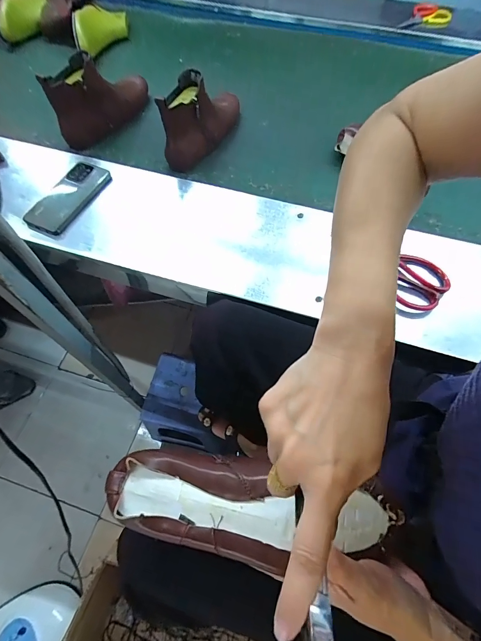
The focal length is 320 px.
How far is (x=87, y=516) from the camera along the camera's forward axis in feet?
3.511

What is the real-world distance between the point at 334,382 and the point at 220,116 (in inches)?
28.06

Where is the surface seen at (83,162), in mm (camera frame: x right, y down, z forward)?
(-319, -321, 657)

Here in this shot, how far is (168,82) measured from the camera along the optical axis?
3.109ft

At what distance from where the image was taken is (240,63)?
1.078 metres

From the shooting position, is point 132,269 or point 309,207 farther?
point 309,207

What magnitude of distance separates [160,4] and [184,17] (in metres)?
0.126

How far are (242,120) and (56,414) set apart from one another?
110.8 cm

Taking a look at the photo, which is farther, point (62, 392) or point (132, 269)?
point (62, 392)

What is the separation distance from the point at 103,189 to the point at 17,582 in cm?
116.9

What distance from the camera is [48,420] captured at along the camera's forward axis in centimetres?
111.2

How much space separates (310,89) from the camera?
1.099 metres

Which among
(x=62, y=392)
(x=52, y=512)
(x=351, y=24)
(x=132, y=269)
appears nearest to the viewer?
(x=132, y=269)

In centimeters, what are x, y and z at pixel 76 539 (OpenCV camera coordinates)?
(-52.5, 69.8, 103.0)

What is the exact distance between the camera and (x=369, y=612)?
24.8cm

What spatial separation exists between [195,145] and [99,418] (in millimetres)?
994

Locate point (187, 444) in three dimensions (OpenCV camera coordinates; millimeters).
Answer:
(-181, 421, 1099)

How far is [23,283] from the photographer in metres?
0.419

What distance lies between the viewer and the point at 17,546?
3.359ft

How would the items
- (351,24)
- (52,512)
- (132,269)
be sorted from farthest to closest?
(52,512)
(351,24)
(132,269)

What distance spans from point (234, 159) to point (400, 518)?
69.2cm

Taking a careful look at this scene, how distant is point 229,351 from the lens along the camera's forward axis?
51.5 centimetres

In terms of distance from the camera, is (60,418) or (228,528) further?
(60,418)
